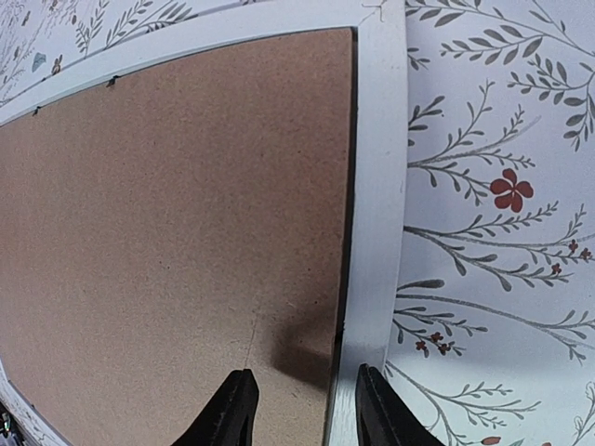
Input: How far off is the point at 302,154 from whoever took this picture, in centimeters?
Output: It's about 10.3 cm away.
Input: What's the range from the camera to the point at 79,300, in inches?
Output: 6.0 in.
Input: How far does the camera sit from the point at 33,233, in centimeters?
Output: That's 16.7 cm.
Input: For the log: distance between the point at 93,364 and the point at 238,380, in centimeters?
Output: About 13.7 cm.
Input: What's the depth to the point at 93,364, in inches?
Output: Estimated at 6.1 in.
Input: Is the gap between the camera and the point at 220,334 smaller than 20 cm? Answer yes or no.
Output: yes
